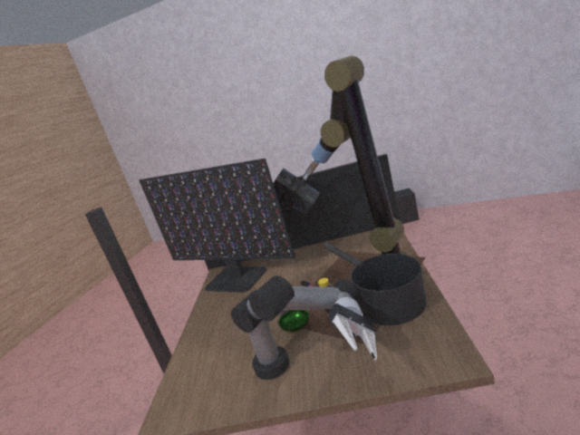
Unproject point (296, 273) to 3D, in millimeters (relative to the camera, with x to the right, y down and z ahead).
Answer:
(26, 213, 1490)

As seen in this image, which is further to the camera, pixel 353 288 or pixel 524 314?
pixel 524 314

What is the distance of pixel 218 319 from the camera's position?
134.0 centimetres

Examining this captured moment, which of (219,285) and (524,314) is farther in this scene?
(524,314)

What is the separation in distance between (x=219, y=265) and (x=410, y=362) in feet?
3.324

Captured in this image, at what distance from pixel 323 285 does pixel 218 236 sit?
510 mm

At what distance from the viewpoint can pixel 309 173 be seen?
1.339 metres

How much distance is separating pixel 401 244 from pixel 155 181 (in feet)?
3.201

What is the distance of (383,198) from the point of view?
1.233 meters

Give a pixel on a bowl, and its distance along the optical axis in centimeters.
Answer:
(294, 320), 120.8 centimeters

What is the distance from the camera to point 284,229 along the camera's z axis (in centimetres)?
135.2

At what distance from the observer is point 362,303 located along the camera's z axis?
1.100 meters

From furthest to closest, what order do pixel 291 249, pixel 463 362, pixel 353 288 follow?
pixel 291 249 → pixel 353 288 → pixel 463 362

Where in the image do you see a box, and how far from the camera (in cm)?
(300,197), 141.5 cm

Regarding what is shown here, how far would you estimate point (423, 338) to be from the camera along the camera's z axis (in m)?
0.995

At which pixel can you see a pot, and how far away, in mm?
(387,277), 1230 mm

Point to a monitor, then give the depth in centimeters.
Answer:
(221, 219), 145.9 centimeters

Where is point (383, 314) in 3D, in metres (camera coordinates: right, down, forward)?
(0.255, 0.262, 1.061)

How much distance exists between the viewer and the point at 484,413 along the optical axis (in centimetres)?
170.5

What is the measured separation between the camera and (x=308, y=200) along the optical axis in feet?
4.630

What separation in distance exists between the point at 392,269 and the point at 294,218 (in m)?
0.555
